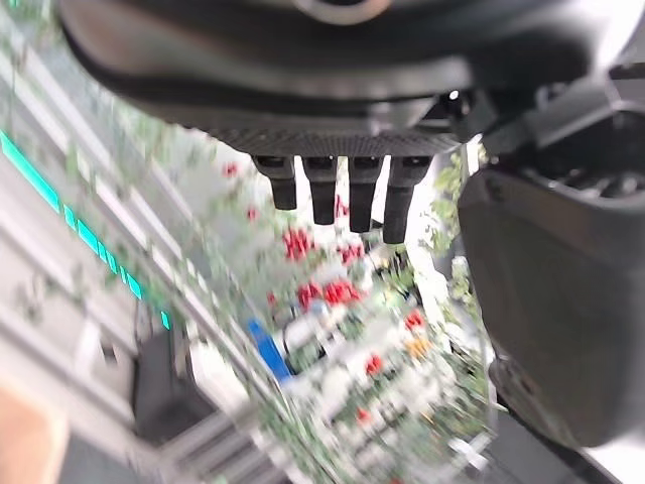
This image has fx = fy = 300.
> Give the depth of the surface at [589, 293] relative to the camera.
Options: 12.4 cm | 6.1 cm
6.1 cm
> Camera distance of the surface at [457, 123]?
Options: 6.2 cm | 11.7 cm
6.2 cm
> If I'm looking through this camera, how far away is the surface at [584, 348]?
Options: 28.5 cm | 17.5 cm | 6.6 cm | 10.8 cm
6.6 cm
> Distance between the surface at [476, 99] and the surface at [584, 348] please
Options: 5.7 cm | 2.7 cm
5.7 cm
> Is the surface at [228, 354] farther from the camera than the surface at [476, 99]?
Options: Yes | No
Yes
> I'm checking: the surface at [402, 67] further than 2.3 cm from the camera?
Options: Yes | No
Yes
